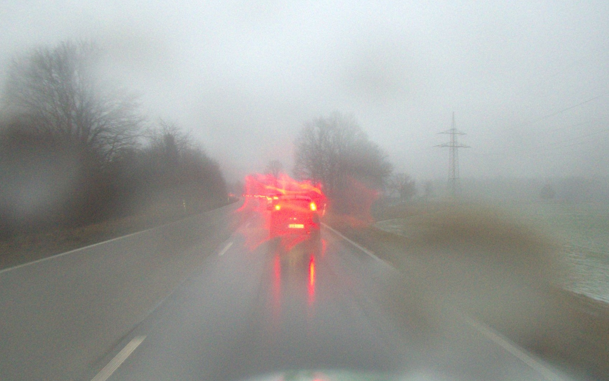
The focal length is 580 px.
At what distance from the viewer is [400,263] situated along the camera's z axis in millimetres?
13398

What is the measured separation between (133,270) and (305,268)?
24.9 feet

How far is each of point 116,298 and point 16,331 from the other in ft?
6.82

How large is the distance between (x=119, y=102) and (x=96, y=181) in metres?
7.47

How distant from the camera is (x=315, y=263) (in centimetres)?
1812

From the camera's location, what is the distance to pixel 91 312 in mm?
7441

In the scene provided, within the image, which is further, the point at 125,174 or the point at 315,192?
the point at 125,174

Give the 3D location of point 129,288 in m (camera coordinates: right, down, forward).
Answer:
(-2.77, 1.49, 9.19)

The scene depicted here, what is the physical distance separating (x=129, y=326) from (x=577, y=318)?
562cm

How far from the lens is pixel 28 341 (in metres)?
6.05

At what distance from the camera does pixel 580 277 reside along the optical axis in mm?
31512

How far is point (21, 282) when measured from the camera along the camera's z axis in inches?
380

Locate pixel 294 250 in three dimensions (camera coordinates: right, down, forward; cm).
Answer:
(-32, 178, 1811)

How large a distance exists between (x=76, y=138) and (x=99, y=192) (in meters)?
4.40

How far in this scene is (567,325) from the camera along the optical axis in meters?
6.86

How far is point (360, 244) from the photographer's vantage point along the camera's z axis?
59.2 ft

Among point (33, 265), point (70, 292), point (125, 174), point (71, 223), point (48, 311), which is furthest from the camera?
point (125, 174)

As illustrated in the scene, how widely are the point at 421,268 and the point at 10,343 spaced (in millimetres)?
8185

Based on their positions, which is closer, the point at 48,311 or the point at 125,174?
the point at 48,311

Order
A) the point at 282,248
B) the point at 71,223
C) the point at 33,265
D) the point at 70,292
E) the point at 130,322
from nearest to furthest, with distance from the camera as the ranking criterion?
the point at 130,322 < the point at 70,292 < the point at 33,265 < the point at 282,248 < the point at 71,223

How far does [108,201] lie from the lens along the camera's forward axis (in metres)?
35.1

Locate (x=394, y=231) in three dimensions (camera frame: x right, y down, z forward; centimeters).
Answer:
(350, 150, 2259)

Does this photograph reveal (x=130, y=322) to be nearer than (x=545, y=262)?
Yes
